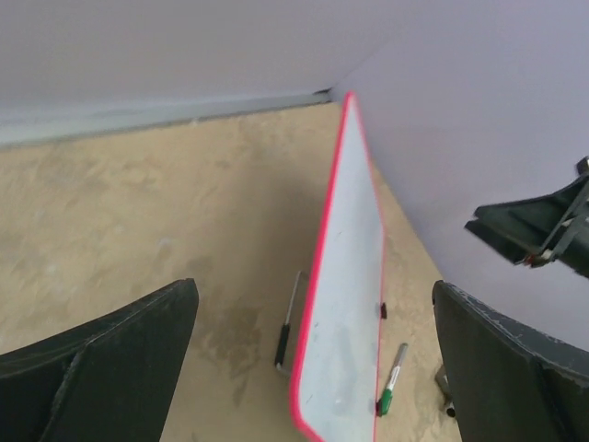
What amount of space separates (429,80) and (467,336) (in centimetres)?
77.6

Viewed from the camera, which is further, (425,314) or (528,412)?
(425,314)

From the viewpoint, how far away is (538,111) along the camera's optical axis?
67.6 cm

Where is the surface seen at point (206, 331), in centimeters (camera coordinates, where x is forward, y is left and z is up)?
(44.9, 9.6, -12.3)

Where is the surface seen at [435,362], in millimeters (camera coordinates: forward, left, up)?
(702, -261, -260)

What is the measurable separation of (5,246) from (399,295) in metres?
0.586

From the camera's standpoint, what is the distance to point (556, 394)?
0.205 feet

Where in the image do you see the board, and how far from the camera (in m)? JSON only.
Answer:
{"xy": [315, 287], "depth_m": 0.322}

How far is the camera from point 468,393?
10.4 centimetres

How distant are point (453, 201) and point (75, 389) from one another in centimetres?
83.2

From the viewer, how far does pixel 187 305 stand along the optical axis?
143mm

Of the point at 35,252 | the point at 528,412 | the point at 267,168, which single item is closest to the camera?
the point at 528,412

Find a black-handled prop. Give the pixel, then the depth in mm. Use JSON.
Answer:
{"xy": [285, 327], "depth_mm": 520}

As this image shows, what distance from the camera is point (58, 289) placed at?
1.237 ft

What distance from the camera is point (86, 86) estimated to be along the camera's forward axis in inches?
17.39

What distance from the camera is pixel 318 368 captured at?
1.040 feet

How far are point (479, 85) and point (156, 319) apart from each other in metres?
0.777

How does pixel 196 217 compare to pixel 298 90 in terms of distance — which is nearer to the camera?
pixel 196 217

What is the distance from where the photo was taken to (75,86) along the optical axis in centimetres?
43.4
